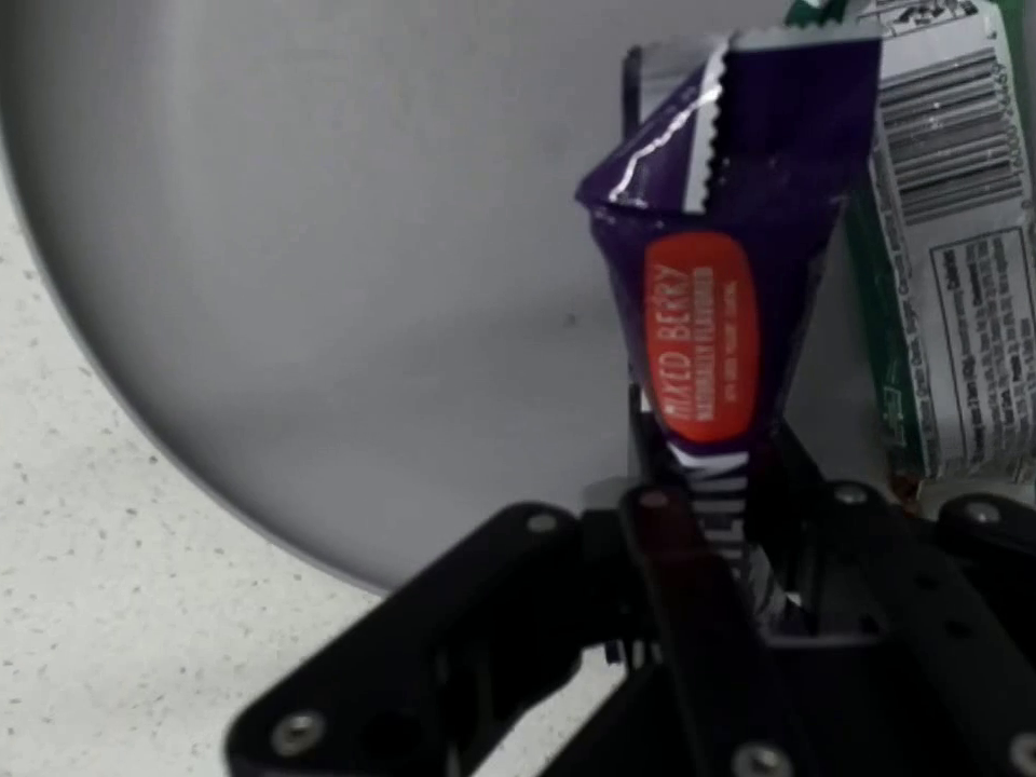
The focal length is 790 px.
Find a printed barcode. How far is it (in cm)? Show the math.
Pixel: (943, 104)
Edge pixels: (934, 64), (968, 209)
Size in pixels = sqrt((968 - 934)^2 + (209 - 64)^2) = 149 px
True size: about 3.2 cm
Distance = focal length * true size / size in pixels = 790 * 3.2 / 149 = 17.0 cm
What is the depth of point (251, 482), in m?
0.22
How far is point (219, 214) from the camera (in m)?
0.20
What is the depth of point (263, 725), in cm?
8.2
